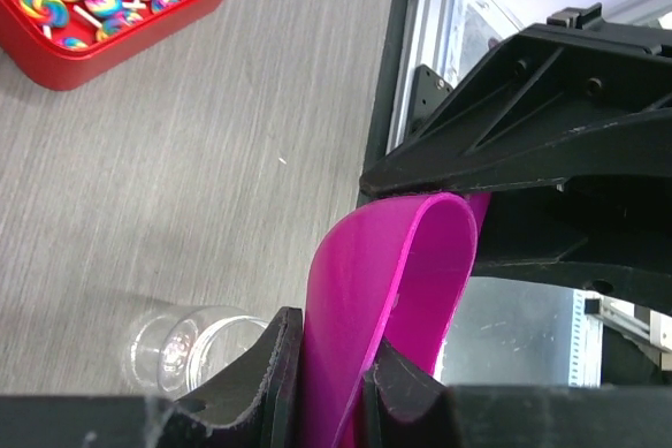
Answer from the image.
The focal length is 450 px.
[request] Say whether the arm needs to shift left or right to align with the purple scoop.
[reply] right
